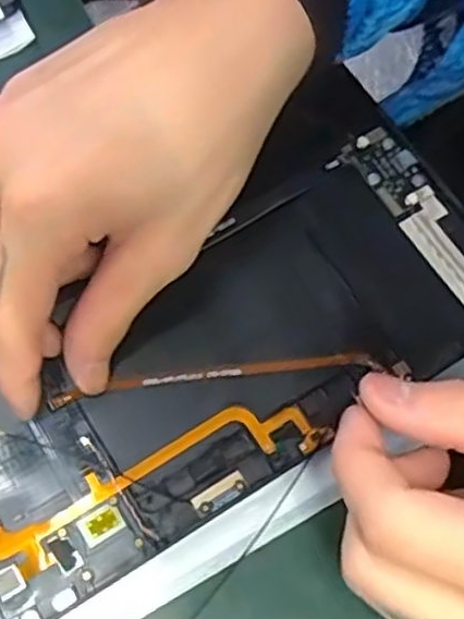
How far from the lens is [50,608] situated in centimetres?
23.4

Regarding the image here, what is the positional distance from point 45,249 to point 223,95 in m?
0.07

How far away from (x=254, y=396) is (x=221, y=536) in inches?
2.07

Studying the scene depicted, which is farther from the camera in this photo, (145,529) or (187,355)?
(187,355)

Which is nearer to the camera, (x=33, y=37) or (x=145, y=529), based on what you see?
(x=145, y=529)

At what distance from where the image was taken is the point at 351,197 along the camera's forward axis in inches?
12.11

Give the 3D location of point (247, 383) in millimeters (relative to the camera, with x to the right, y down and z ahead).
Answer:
(5, 28, 275)

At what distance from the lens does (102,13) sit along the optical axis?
678 mm

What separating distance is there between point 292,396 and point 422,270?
7.3 centimetres

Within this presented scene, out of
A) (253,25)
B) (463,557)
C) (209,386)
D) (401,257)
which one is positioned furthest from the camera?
(401,257)

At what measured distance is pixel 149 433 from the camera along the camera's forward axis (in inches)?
10.36

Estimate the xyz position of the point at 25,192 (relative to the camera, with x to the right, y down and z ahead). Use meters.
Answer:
(-0.058, -0.033, 0.204)

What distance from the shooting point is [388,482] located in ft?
0.65

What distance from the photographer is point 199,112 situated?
0.710 feet

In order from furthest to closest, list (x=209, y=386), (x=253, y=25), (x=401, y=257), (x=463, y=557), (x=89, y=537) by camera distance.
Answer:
(x=401, y=257) > (x=209, y=386) > (x=89, y=537) > (x=253, y=25) > (x=463, y=557)

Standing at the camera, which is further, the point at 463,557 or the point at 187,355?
the point at 187,355

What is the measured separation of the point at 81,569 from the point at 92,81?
158 mm

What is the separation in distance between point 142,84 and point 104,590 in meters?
0.16

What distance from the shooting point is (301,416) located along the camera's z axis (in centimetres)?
27.1

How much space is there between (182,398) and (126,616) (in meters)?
0.08

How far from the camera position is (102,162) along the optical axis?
20.7cm

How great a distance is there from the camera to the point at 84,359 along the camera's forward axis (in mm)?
252

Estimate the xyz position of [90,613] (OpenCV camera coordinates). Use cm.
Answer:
(-4.7, 10.2, 23.6)
